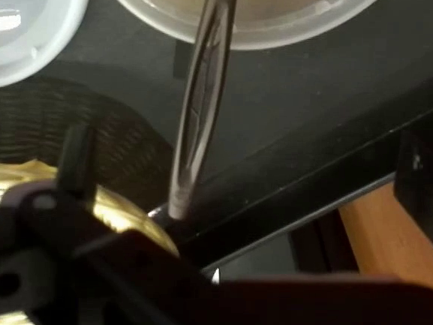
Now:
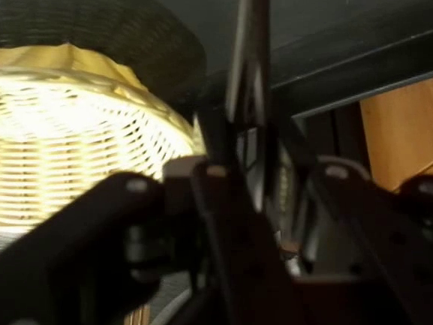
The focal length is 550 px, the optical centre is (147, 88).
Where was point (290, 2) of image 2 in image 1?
[263, 95]
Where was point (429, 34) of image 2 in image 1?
[406, 124]
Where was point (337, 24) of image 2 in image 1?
[312, 122]
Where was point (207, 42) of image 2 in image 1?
hidden
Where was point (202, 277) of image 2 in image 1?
on the gripper
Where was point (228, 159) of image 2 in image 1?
on the gripper
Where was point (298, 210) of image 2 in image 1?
on the gripper
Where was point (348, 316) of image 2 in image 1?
on the gripper
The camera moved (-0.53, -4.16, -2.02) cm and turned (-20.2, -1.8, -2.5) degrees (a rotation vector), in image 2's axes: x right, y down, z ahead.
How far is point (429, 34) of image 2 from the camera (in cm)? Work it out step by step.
Match in image 1: (406, 124)
Lens distortion: small
Without the rotation = (406, 124) rotated by (20.2, 1.8, 2.5) degrees = (440, -63)
Disparity in y = -63 − 34 = -97 px
Pixels from centre = -63 − 88 = -151 px
Depth = (focal length × move down − pixels from centre × move ahead) ÷ disparity = (550 × (-4.16) − (-151) × (-2.02)) ÷ (-97) = (-2288 − 305.02) ÷ (-97) = -2593.02 ÷ (-97) = 26.7 cm
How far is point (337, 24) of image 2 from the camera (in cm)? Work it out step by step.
Match in image 1: (312, 122)
Lens distortion: small
Without the rotation = (312, 122) rotated by (20.2, 1.8, 2.5) degrees = (341, -69)
Disparity in y = -69 − 24 = -93 px
Pixels from centre = -69 − 88 = -157 px
Depth = (focal length × move down − pixels from centre × move ahead) ÷ disparity = (550 × (-4.16) − (-157) × (-2.02)) ÷ (-93) = (-2288 − 317.14) ÷ (-93) = -2605.14 ÷ (-93) = 28.0 cm
